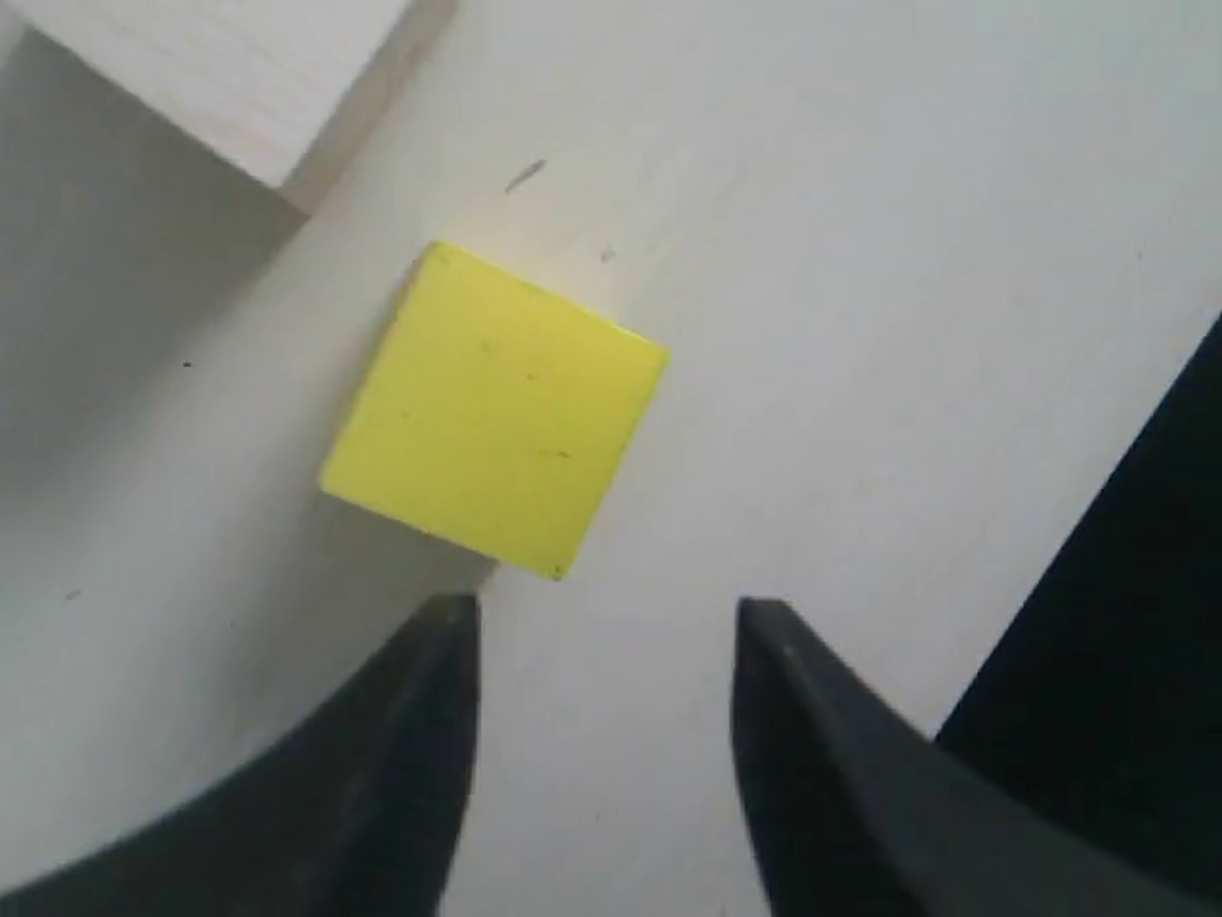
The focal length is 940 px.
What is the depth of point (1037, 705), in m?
0.322
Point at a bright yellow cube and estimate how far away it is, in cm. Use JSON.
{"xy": [503, 400], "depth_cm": 20.9}
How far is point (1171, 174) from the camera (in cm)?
30.9
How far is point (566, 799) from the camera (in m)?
0.291
